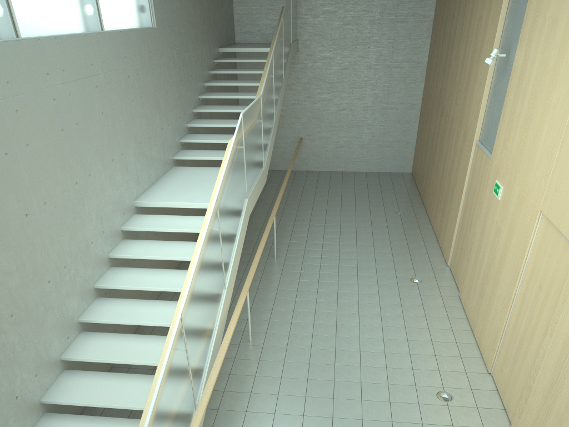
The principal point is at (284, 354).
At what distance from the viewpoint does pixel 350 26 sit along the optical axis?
11.2m

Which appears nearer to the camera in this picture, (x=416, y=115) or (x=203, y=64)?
(x=203, y=64)

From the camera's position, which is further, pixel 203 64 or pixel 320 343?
pixel 203 64

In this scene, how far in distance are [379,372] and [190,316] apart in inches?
108

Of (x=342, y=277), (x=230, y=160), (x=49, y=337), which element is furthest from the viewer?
(x=342, y=277)

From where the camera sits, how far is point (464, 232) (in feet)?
24.2

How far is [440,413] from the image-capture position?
17.2ft

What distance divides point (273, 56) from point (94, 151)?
13.4 ft

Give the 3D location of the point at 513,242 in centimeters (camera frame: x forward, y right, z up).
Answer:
(523, 254, 124)

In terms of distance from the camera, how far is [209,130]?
9.78 m

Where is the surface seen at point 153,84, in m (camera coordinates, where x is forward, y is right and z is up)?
(6.78, -1.89, 3.89)

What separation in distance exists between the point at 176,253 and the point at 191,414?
2.37m

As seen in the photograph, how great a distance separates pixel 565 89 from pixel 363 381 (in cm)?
345

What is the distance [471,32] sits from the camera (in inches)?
296

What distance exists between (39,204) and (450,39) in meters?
8.54

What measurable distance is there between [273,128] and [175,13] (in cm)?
226

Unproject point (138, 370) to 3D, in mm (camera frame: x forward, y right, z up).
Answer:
(5943, -1836, -190)

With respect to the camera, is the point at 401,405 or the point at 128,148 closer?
the point at 401,405

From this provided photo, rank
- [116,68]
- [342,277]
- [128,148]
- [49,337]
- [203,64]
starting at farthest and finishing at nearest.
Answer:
[203,64]
[342,277]
[128,148]
[116,68]
[49,337]

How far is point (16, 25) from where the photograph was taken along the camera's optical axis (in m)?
3.96

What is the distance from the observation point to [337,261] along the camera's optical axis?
846 cm

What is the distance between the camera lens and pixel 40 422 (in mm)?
4501

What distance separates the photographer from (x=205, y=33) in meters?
9.17
